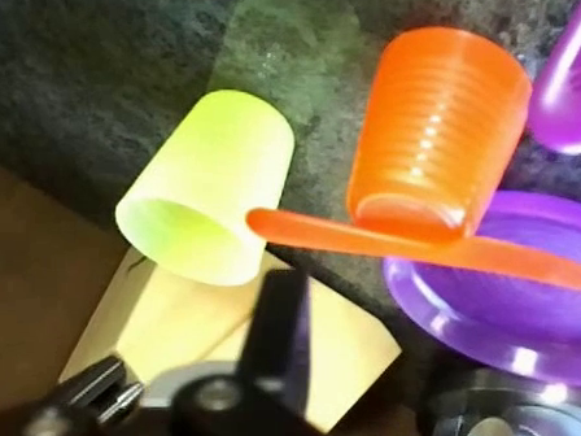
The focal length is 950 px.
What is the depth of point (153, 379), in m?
0.56
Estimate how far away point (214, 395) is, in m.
0.11
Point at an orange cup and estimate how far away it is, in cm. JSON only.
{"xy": [450, 84], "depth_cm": 41.3}
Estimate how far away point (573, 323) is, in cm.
59.6
